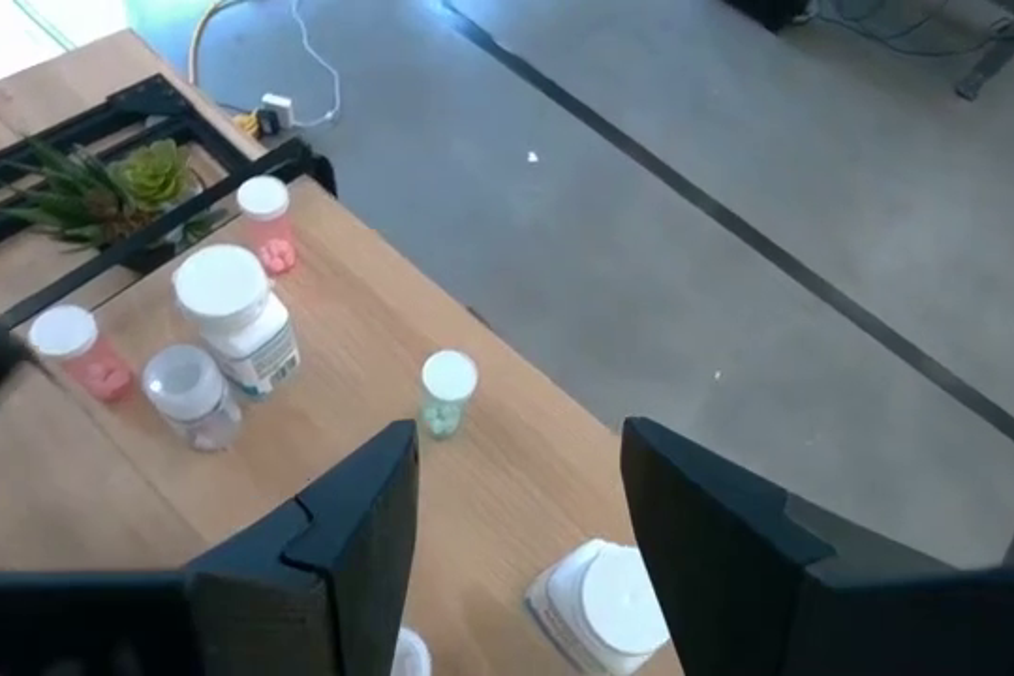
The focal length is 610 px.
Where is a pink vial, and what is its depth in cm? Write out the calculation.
Position in the image: (66, 338)
Edges: (67, 373), (99, 333)
Apparent span = sqrt((99 - 67)**2 + (373 - 333)**2) = 51 px
Physical span ~ 2.5 cm
Depth = focal length * physical span / apparent span = 610 * 2.5 / 51 = 29.9 cm
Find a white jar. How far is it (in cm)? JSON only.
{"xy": [237, 310], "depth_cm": 27.2}
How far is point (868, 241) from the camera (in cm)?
186.3
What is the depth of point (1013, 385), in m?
1.672
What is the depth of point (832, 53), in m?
2.312
